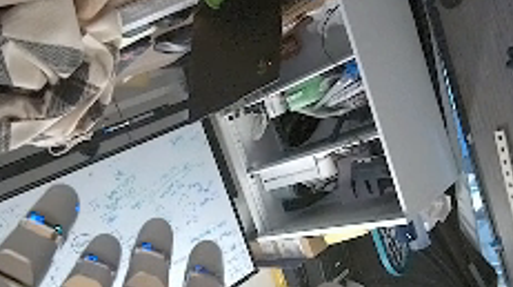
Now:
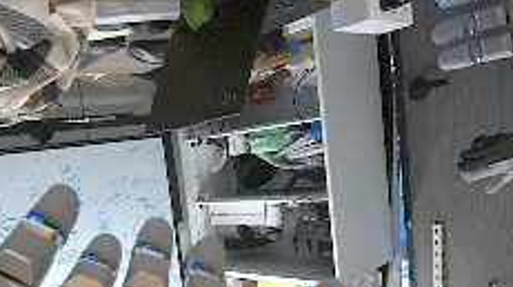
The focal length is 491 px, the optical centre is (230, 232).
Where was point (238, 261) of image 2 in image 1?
[299, 221]
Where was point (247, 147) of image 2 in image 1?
[285, 106]
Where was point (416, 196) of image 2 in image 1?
[471, 108]
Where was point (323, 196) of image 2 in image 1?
[373, 134]
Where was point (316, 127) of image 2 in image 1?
[351, 67]
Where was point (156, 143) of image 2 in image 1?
[197, 127]
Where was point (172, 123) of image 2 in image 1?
[212, 106]
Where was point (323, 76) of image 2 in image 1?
[349, 14]
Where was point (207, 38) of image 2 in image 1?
[229, 13]
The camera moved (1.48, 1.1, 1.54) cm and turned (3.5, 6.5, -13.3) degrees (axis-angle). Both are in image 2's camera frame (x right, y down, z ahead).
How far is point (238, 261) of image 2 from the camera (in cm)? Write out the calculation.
Match in image 1: (299, 221)
Lens distortion: small
Corrected for the turn = (299, 221) rotated by (-3.5, -6.5, 13.3) degrees = (241, 260)
Parallax in x = 241 - 238 = 3 px, too small to triangulate
Depth by eye: about 239.4 cm
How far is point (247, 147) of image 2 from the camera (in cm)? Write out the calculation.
Match in image 1: (285, 106)
Lens distortion: small, but non-square pixels can throw off triangulation
Depth by eye: about 236.1 cm
